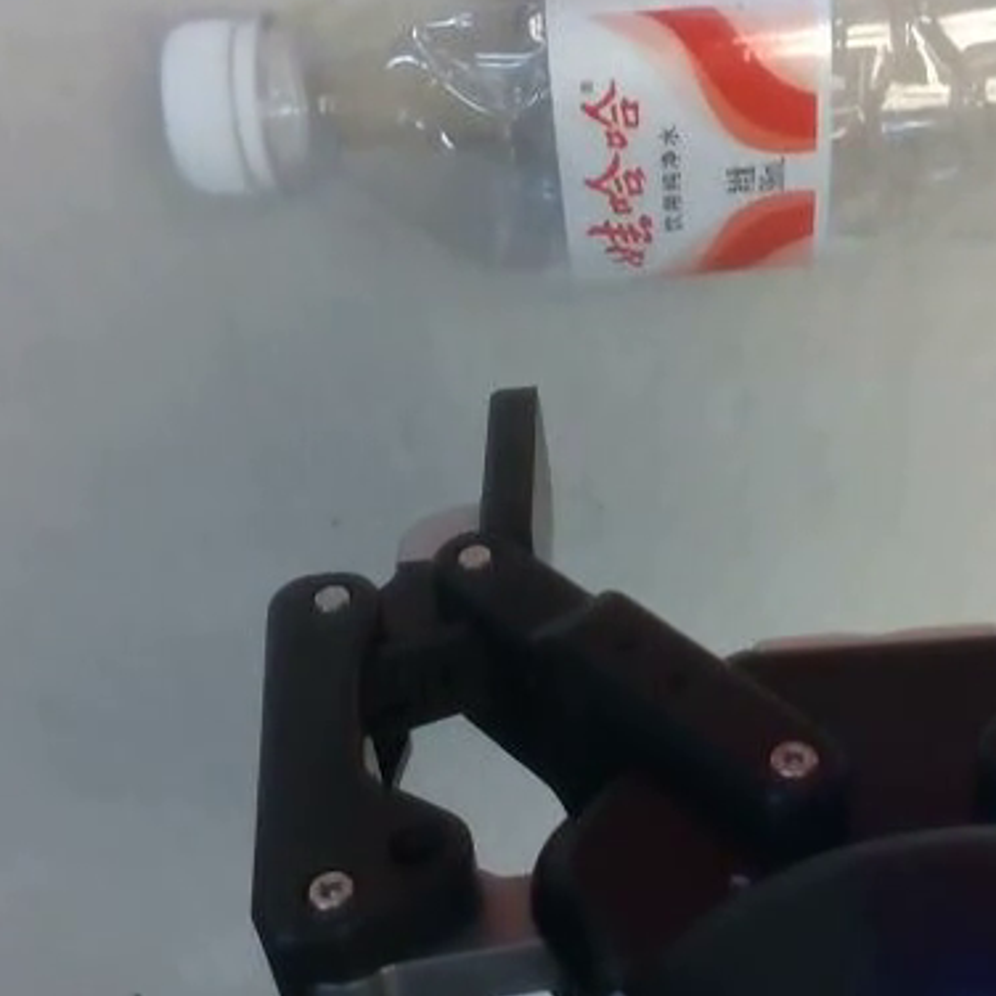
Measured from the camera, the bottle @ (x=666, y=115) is 0.280 m away.
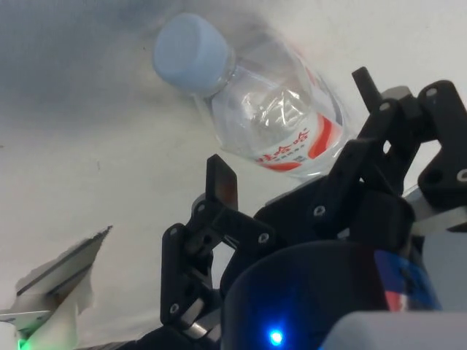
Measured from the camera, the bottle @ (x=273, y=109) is 0.225 m away.
